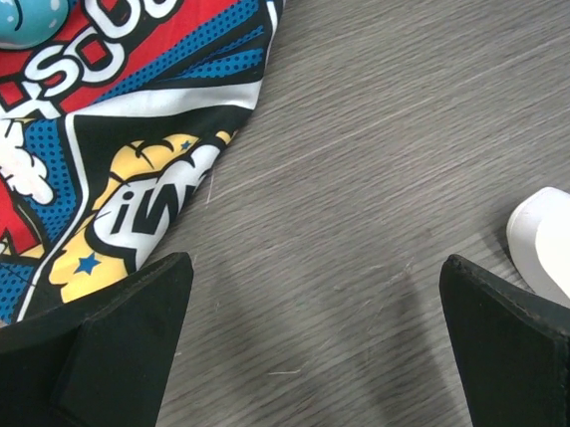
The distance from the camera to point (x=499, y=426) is 3.8 inches.
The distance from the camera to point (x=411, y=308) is 6.9 inches.
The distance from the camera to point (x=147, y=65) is 8.6 inches.
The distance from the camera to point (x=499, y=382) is 3.8 inches.
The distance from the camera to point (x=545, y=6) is 8.9 inches.
